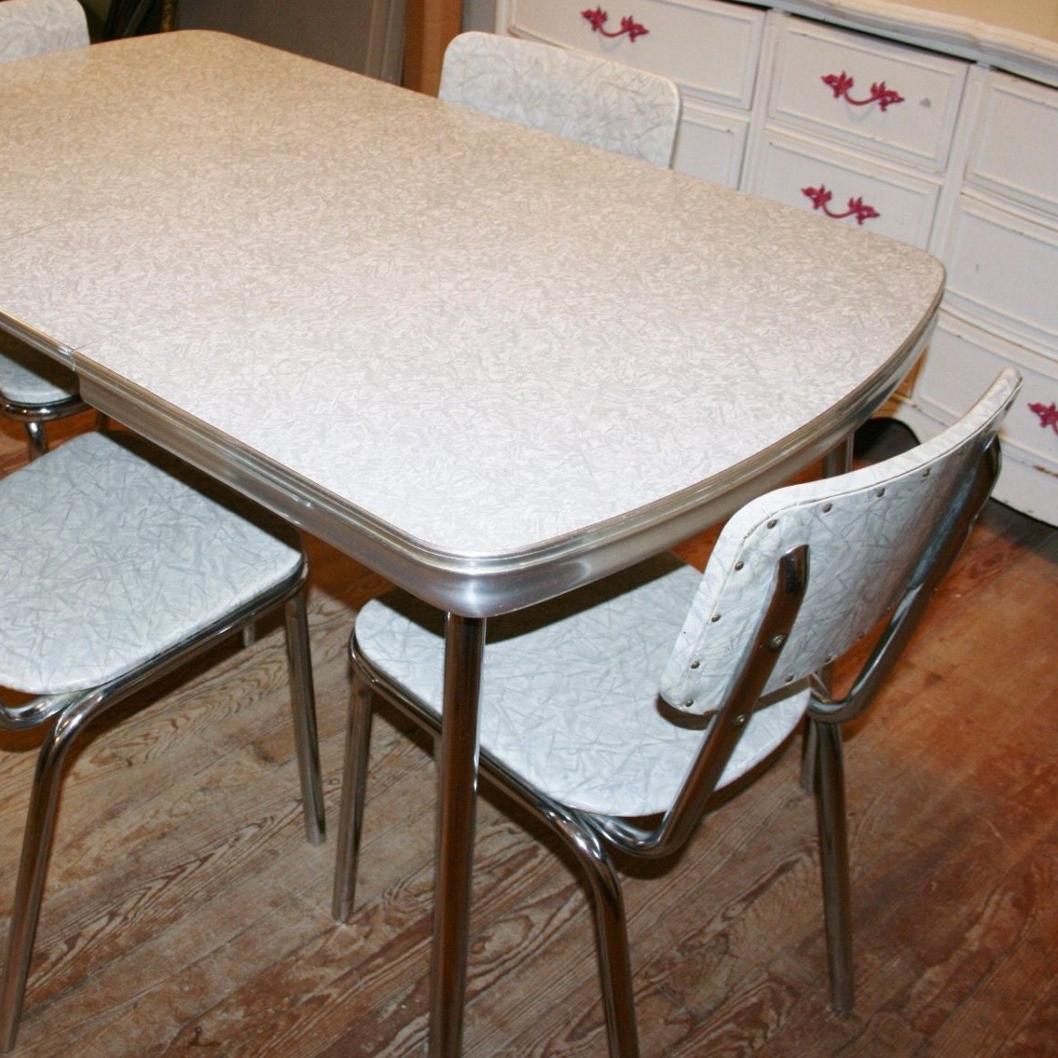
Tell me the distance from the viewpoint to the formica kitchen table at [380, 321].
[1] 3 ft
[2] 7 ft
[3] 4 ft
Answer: 2
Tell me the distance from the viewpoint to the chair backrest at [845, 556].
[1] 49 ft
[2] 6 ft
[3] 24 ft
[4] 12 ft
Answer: 2
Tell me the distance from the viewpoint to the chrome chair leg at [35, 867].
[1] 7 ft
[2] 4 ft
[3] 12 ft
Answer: 1
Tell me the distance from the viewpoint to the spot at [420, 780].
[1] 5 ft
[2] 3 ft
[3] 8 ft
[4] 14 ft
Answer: 3
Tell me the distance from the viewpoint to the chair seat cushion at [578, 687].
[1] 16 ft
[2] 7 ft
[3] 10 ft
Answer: 2
